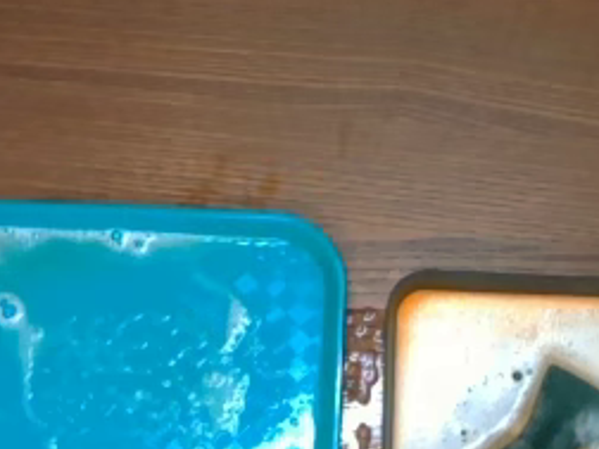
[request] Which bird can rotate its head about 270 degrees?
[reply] An owl can rotate its head about 270 degrees.
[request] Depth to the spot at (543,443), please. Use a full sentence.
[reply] From where the picture was taken, the spot at (543,443) is about 42.5 cm away.
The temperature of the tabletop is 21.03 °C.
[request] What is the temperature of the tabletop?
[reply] 21.03 °C
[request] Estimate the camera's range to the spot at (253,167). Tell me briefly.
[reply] The depth of the spot at (253,167) is 52.8 cm.
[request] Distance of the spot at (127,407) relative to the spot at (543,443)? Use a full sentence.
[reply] The real-world distance between the spot at (543,443) and the spot at (127,407) is approximately 25.3 cm.
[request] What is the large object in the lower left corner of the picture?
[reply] It is a blue tray with a raised rim.
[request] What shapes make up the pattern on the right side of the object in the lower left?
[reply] Small diamonds or checks
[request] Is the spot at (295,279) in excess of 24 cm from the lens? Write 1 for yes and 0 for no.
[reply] 1
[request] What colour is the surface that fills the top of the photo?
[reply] Brown
